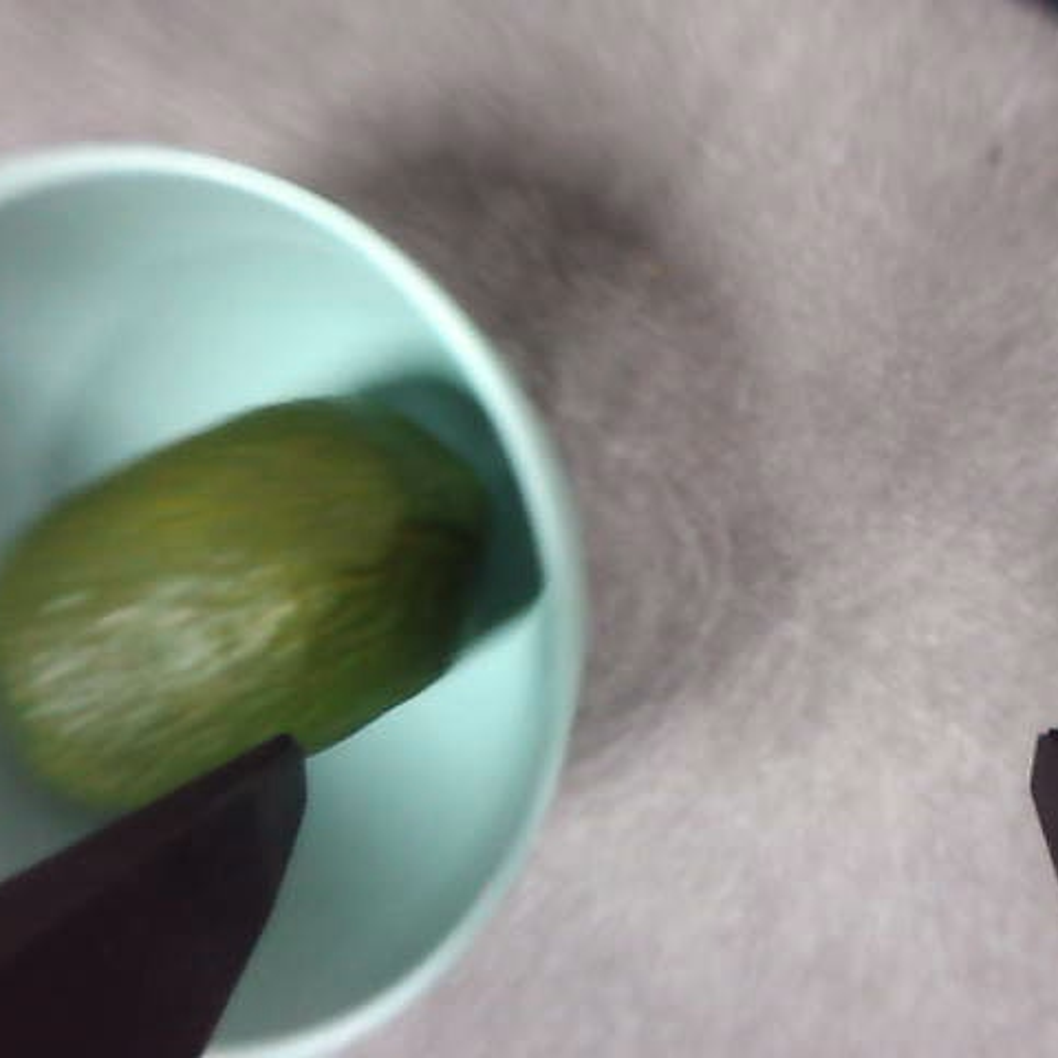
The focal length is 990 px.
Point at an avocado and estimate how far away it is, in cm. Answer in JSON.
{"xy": [261, 583], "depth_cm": 12.9}
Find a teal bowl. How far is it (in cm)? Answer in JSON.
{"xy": [148, 292], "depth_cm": 15.3}
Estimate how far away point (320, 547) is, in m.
0.13
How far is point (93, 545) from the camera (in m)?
0.13
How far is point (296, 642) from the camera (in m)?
0.13
